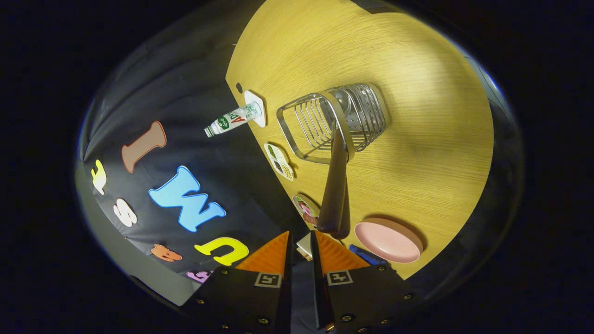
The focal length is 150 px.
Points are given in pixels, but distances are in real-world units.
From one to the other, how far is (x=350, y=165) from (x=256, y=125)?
49.8 centimetres

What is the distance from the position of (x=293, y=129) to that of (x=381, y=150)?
0.249 meters

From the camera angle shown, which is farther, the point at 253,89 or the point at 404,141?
the point at 253,89

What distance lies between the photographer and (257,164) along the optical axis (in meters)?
0.770

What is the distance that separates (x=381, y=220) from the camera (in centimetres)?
26.8

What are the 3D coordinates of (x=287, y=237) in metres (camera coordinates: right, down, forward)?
(-0.013, 0.065, 0.124)

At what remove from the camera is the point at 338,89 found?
126 millimetres

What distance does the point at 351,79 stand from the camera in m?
0.172

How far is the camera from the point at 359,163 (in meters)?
0.264

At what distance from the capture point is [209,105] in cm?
65.5

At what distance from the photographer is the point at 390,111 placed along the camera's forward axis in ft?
0.515

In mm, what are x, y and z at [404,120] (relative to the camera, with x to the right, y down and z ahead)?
(129, -76, 147)

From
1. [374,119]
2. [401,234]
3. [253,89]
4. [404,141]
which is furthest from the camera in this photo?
[253,89]

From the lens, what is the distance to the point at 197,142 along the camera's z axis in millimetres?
628

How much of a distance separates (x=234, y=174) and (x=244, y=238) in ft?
1.446

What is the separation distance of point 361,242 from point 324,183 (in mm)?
219

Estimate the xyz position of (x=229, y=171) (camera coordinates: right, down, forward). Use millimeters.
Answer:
(-364, -10, 712)

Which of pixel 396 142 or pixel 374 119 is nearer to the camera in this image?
pixel 374 119

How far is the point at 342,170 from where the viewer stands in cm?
11.3

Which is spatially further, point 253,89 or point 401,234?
point 253,89

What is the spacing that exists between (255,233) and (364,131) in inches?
34.44

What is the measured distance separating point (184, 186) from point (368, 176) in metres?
0.804

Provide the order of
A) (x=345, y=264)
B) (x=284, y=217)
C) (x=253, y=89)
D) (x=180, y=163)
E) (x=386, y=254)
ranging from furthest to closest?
(x=284, y=217) → (x=180, y=163) → (x=253, y=89) → (x=386, y=254) → (x=345, y=264)
